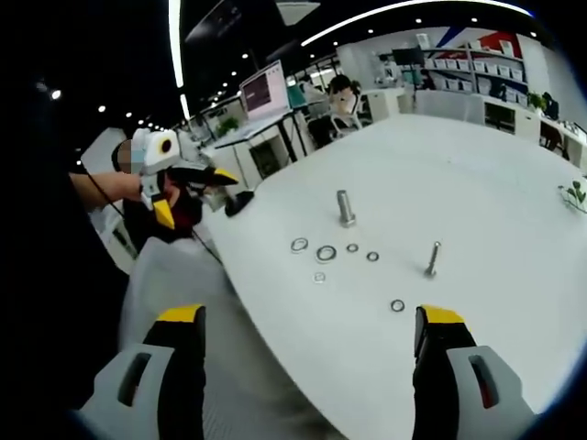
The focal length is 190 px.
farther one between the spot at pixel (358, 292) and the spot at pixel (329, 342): the spot at pixel (358, 292)
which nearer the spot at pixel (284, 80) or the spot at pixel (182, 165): the spot at pixel (182, 165)
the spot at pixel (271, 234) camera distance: 40.1 centimetres
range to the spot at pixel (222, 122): 347.2 centimetres
